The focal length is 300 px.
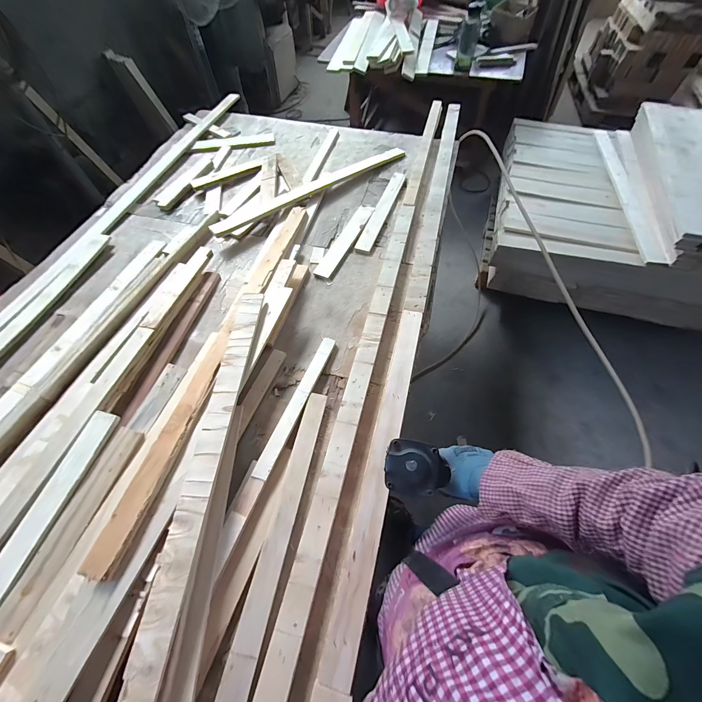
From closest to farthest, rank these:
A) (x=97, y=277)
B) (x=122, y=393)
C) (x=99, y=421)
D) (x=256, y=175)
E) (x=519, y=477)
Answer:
1. (x=519, y=477)
2. (x=99, y=421)
3. (x=122, y=393)
4. (x=97, y=277)
5. (x=256, y=175)

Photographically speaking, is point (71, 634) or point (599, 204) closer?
point (71, 634)

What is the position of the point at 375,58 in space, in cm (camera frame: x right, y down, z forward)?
(13.0, -157.7, 159.7)

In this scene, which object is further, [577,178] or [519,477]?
[577,178]

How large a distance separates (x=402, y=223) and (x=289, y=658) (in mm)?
1082

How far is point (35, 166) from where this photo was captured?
1.569 metres

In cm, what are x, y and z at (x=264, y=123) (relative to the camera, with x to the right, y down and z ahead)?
(-40.1, -105.7, 137.8)

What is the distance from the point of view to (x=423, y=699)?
20.5 cm

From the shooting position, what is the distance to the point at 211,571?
0.519 metres

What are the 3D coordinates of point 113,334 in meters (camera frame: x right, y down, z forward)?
(-0.662, -0.046, 0.824)

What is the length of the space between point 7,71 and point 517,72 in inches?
99.38

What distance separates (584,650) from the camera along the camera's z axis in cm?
15.4

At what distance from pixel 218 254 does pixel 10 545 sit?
0.823 m

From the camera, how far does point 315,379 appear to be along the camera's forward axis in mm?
736

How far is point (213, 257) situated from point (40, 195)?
1479 millimetres

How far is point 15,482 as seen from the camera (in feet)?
1.957

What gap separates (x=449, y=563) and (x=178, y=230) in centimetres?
121.3

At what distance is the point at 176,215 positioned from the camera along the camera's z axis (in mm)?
1087

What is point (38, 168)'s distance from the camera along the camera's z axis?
5.188ft

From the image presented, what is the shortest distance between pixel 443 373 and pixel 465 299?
0.477m

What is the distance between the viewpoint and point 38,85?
61.09 inches

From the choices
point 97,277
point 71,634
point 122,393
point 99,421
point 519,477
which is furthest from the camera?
point 97,277

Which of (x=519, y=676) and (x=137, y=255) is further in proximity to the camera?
(x=137, y=255)
